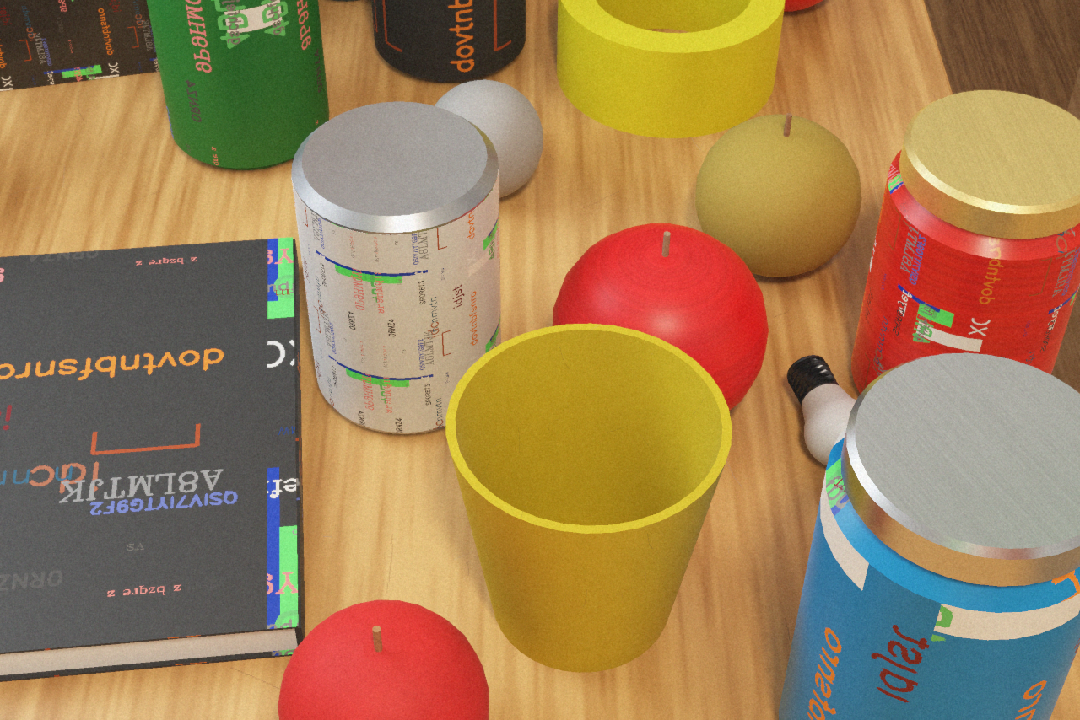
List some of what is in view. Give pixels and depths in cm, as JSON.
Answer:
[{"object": "bulb", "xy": [819, 404], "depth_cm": 62.7}, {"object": "cup", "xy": [586, 464], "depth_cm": 58.9}]

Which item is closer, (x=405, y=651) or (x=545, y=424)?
(x=405, y=651)

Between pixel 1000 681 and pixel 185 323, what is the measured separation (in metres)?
0.356

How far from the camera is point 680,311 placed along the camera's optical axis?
0.593 metres

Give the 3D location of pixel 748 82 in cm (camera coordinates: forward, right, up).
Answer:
(77.3, 9.7, 13.0)

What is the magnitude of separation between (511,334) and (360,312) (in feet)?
0.339

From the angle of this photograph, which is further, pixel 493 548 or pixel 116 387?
pixel 116 387

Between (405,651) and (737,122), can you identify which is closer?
(405,651)

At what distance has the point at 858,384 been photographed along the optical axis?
2.145 ft

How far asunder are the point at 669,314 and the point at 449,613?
0.132 m

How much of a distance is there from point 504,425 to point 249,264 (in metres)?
0.177

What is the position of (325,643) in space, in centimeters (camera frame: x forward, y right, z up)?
(50.6, -6.6, -8.7)

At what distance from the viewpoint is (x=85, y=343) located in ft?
2.150

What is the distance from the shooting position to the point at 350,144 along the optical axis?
59.5 centimetres

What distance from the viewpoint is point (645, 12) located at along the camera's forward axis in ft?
2.743

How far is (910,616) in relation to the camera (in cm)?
44.2

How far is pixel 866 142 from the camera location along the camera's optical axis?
2.555 ft

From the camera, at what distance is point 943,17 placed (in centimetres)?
254.5
